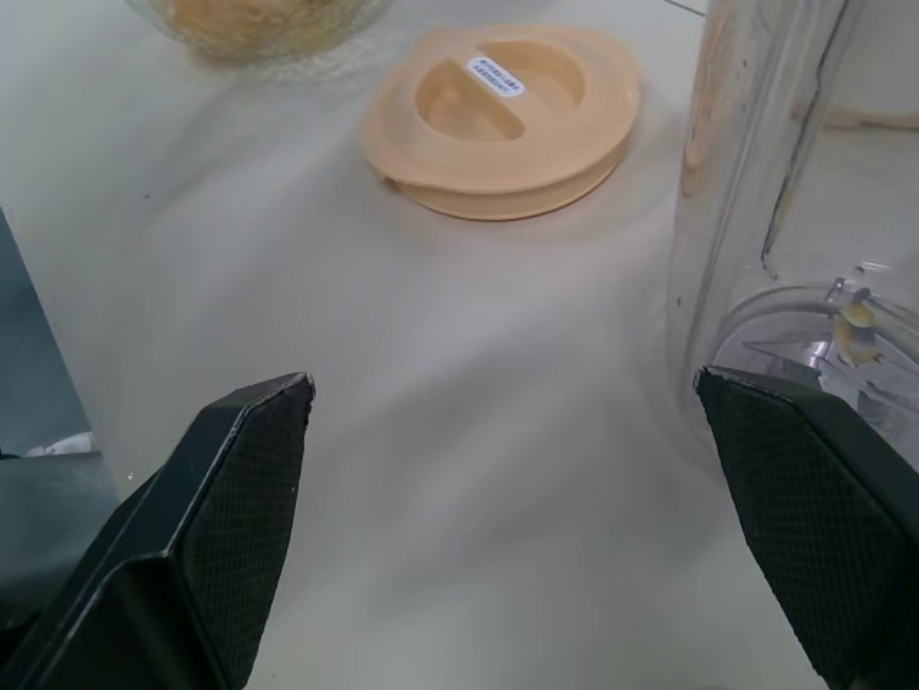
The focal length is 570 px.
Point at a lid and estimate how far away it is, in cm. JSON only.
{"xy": [498, 122], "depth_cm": 26.9}
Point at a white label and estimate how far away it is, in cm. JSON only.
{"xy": [493, 75], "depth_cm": 26.9}
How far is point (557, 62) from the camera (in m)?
0.286
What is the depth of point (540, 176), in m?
0.238
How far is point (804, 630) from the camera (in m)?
0.071
